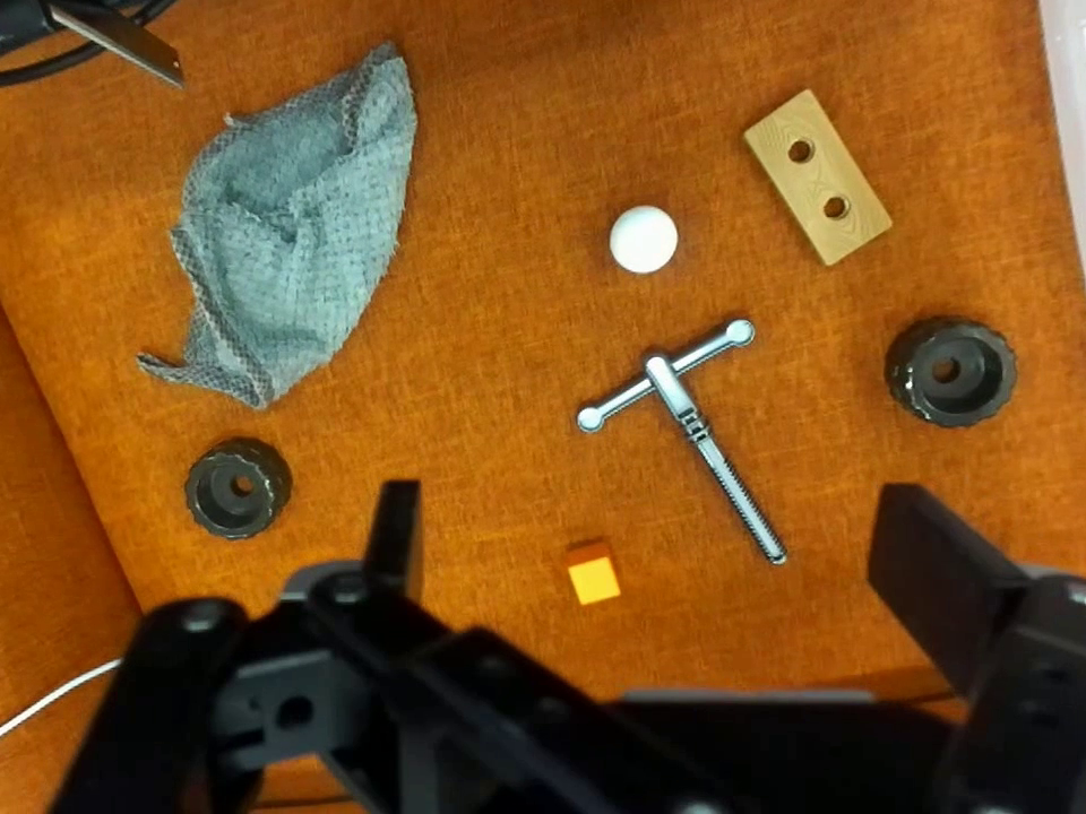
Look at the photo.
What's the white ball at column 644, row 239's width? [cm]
3.7 cm.
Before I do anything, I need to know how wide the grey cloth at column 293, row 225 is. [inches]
5.0 in.
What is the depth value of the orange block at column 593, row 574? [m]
0.496 m.
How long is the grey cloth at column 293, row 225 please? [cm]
19.2 cm.
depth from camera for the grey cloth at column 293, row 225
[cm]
46.5 cm.
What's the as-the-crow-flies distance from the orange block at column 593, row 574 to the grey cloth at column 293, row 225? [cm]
26.7 cm.
